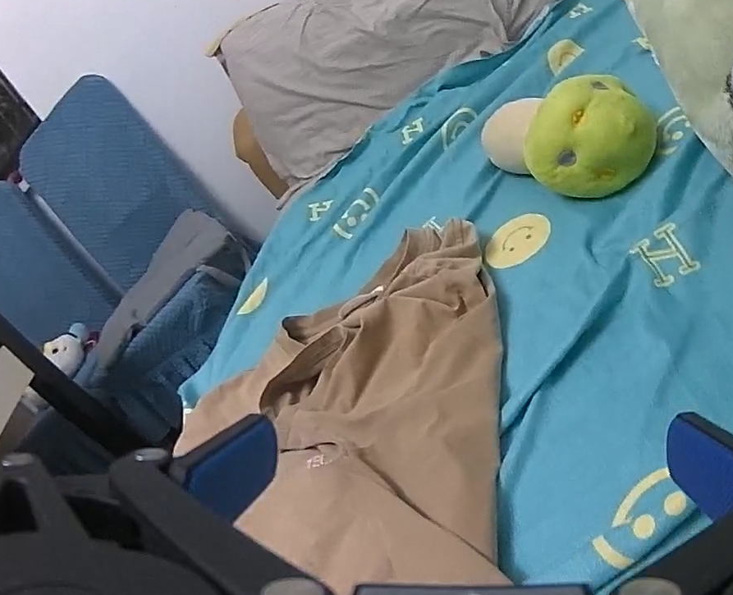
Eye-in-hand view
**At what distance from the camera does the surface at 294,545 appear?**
438 millimetres

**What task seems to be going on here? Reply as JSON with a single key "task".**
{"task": "handling or folding a piece of clothing"}

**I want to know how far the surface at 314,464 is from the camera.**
480 millimetres

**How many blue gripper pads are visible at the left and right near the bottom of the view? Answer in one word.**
Two

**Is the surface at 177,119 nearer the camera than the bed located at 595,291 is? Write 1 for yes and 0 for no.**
0

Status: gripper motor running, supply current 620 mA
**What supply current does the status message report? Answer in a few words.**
620 mA

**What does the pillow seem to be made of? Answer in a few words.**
Soft fabric

